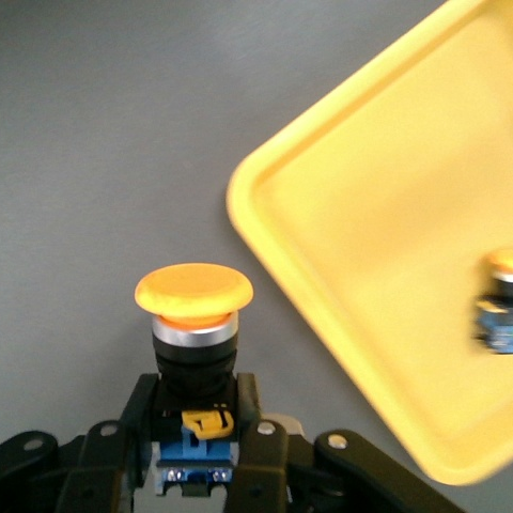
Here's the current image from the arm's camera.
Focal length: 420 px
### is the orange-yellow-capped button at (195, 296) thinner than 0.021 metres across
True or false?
false

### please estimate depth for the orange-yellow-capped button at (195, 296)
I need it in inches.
around 5.2 inches

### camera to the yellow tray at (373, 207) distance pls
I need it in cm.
around 31.9 centimetres

